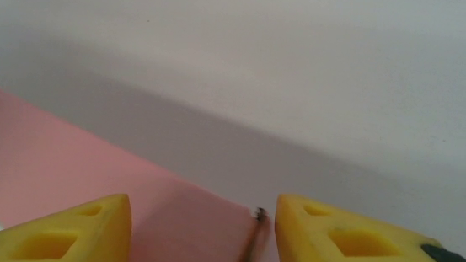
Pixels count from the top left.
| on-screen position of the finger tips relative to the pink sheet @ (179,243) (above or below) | above |
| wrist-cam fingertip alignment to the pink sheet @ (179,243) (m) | left by 0.008, down by 0.012 |
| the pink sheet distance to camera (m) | 0.096 |
